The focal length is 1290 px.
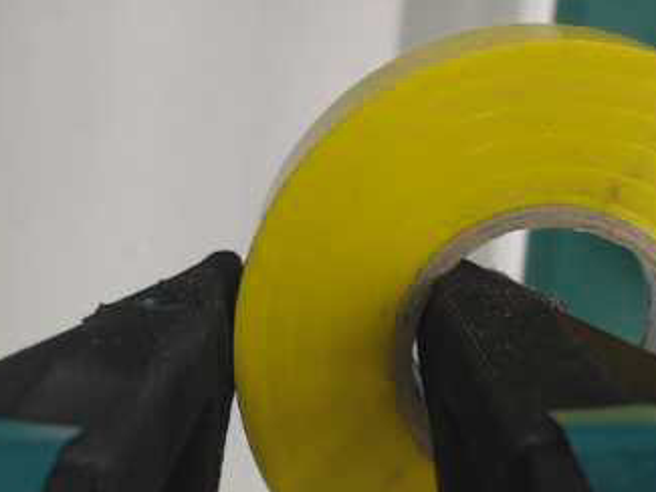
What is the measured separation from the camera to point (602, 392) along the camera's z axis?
110mm

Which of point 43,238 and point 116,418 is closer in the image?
point 116,418

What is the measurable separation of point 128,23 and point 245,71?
3.9 centimetres

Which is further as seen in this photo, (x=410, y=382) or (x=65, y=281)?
(x=65, y=281)

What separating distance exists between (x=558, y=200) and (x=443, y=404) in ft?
0.083

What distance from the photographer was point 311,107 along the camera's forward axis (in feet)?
1.286

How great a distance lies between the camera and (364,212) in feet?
0.460

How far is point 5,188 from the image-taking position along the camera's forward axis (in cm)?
39.7

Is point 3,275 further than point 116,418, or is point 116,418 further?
point 3,275

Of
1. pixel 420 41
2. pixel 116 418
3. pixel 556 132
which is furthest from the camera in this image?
pixel 420 41

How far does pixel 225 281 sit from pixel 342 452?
24 millimetres

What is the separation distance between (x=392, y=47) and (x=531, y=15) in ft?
0.178

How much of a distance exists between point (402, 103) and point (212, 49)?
0.868 ft

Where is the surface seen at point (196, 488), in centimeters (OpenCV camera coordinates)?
(-1.4, 2.6, 13.7)

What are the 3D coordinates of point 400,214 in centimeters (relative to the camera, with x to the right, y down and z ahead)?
(0.8, -0.3, 14.0)

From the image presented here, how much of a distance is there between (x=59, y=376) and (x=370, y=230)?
4.1 centimetres

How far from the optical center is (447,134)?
0.137 metres

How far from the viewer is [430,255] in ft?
0.465

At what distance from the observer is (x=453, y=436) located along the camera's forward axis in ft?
0.435

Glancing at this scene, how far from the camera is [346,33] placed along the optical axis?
15.39 inches

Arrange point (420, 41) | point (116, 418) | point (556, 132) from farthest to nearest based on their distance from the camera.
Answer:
point (420, 41), point (556, 132), point (116, 418)

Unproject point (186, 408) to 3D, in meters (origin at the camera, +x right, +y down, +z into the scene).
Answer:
(-0.014, 0.016, 0.123)

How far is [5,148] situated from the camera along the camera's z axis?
39.7 centimetres
